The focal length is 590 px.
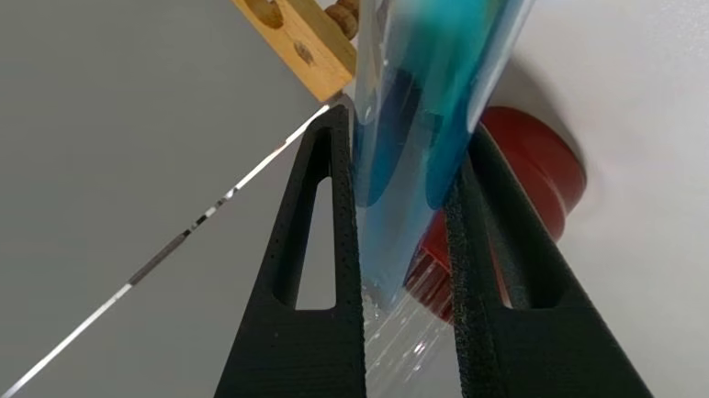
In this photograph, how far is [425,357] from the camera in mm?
453

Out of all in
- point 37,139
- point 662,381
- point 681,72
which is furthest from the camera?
point 662,381

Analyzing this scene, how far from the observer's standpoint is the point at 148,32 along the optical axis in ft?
1.284

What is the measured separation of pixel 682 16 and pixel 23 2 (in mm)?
370

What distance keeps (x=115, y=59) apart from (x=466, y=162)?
0.333m

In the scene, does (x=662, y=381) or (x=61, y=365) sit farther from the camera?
(x=662, y=381)

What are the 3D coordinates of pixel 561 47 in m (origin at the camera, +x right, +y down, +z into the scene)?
(0.086, -0.063, 0.241)

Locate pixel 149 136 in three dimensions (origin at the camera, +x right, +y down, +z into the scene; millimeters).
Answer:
(-137, -42, 391)

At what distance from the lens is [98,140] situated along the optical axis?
380 mm

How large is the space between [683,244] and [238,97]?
28.5 cm

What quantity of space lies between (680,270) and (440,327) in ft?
0.654

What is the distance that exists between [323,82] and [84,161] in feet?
0.762

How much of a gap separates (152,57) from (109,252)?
13.2cm

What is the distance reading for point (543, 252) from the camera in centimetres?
9.1

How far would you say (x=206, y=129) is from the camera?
15.90 inches

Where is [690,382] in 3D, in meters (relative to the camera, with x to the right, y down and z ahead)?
(0.206, 0.112, 0.375)

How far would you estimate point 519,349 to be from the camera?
0.252 ft

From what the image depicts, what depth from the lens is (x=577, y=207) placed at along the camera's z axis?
32.2cm

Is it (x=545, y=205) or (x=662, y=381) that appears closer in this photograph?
(x=545, y=205)

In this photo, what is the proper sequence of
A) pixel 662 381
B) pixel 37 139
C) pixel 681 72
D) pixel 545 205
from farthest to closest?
pixel 662 381 > pixel 37 139 > pixel 545 205 > pixel 681 72

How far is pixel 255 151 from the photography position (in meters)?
0.416

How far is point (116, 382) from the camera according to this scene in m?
0.382

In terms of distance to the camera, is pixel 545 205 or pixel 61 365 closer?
pixel 545 205
